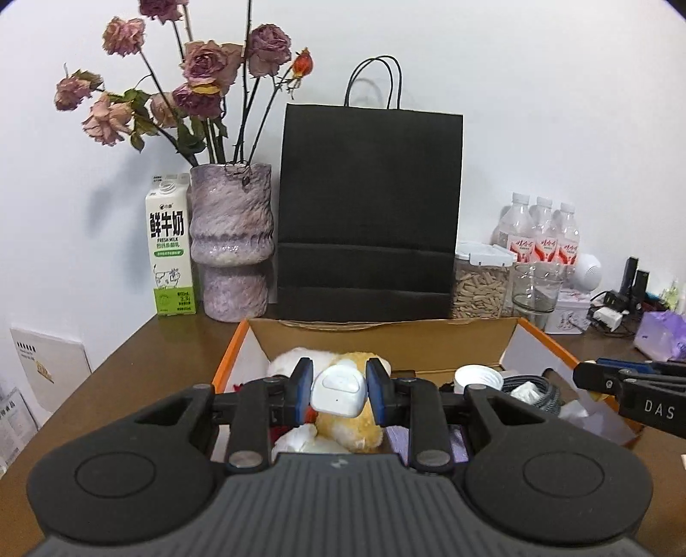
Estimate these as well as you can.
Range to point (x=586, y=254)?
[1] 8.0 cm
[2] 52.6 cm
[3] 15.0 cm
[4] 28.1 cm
2
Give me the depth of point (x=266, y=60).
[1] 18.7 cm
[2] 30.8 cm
2
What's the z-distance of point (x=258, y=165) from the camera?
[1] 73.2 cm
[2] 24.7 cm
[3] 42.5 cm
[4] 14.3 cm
3
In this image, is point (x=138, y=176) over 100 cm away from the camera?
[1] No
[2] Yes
1
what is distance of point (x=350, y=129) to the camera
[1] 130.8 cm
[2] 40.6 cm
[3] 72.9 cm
2
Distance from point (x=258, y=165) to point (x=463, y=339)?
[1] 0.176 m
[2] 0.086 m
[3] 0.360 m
3
